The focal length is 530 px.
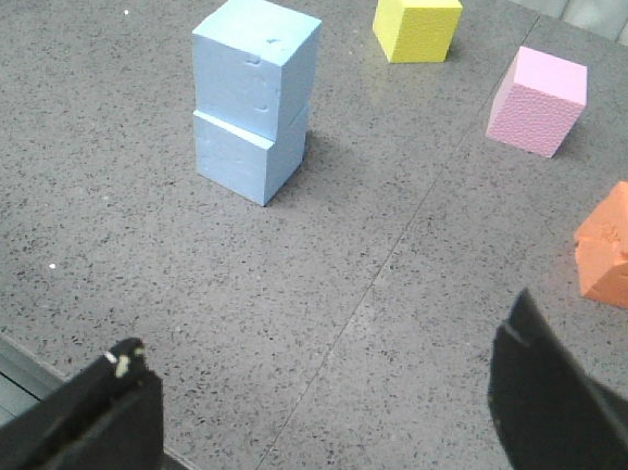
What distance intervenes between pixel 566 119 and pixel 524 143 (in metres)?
0.04

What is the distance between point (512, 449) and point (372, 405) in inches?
8.51

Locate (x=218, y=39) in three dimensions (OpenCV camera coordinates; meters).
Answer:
(-0.057, -0.116, 0.317)

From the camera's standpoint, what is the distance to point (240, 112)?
1.146 ft

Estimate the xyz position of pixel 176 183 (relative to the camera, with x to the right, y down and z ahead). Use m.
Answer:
(-0.103, -0.038, 0.399)

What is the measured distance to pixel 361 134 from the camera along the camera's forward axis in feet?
1.52

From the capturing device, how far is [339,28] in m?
0.56

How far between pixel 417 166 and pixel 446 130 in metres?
0.06

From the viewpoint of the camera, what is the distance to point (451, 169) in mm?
451

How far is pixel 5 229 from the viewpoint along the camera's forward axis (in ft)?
1.16

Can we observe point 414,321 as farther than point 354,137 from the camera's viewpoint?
No

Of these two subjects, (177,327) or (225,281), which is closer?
(177,327)

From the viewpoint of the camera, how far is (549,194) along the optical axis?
1.472ft

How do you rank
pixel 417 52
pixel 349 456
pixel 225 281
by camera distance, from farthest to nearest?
pixel 417 52 > pixel 225 281 > pixel 349 456

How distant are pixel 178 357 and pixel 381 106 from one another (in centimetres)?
29.6

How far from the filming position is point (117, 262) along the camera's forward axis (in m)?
0.35

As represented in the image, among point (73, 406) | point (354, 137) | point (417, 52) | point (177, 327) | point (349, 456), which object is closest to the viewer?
point (73, 406)

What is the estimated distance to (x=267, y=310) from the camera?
34.2 cm

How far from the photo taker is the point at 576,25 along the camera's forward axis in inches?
25.49

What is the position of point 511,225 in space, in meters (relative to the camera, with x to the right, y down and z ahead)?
(0.154, -0.008, 0.420)

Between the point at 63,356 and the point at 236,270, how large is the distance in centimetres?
11.3

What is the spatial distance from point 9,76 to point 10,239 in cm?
17.5
